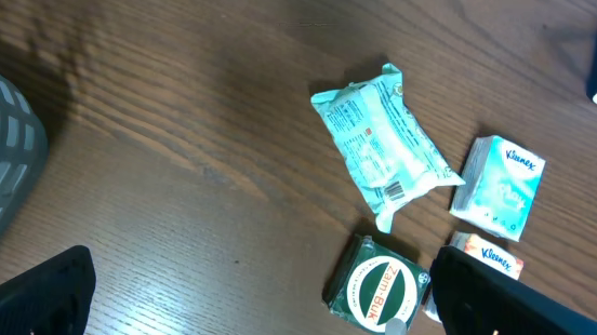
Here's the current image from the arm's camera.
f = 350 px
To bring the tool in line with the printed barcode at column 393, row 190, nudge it right.
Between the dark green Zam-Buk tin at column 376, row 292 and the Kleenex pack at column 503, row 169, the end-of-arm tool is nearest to the dark green Zam-Buk tin.
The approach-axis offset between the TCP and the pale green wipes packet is seventeen centimetres.
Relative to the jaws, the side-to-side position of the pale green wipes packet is eleven centimetres to the right.
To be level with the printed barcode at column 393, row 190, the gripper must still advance sixteen centimetres.
